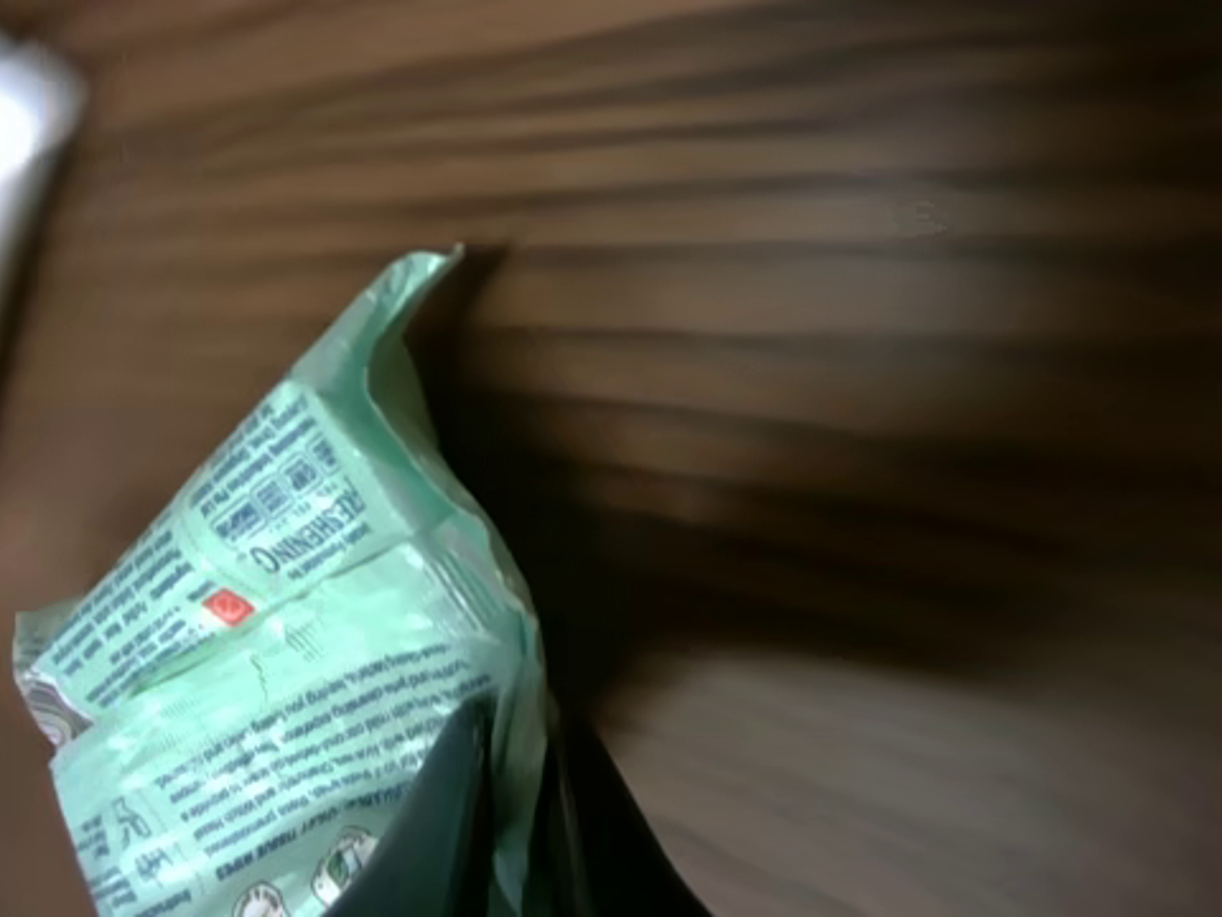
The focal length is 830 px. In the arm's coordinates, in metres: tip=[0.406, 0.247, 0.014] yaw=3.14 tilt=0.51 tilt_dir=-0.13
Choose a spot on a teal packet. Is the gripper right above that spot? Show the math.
Teal packet: pixel (253, 676)
Spot straight below the gripper: (593, 664)
Error right in the picture: about -0.034 m
Error up in the picture: about 0.003 m
Picture right, in the arm's axes = (cos(yaw), sin(yaw)) = (cos(3.14), sin(3.14)) = (-1.000, 0.002)
Picture up, in the arm's axes = (-sin(yaw), cos(yaw)) = (-0.002, -1.000)
Move = error right * picture right + error up * picture up = -0.034 * (-1.000, 0.002) + 0.003 * (-0.002, -1.000) = (0.034, -0.003) m
Goal = tip + move = (0.406, 0.247) + (0.034, -0.003) = (0.440, 0.244) m
Distance to move = sqrt(0.034^2 + (-0.003)^2) = 0.034 m
Lined up (within 0.02 m)? 0.034 >= 0.02, so no
